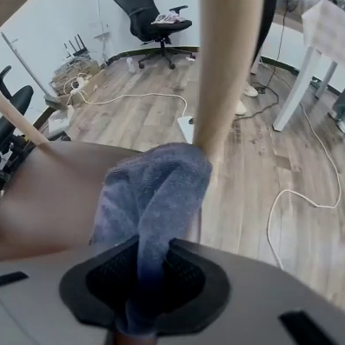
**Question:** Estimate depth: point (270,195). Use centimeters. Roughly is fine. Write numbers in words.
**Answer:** fifty-five centimetres

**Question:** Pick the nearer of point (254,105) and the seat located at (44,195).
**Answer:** the seat located at (44,195)

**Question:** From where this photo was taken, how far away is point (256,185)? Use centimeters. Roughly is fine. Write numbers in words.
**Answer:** fifty-eight centimetres

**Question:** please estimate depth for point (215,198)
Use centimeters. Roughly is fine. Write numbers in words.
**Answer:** fifty-six centimetres

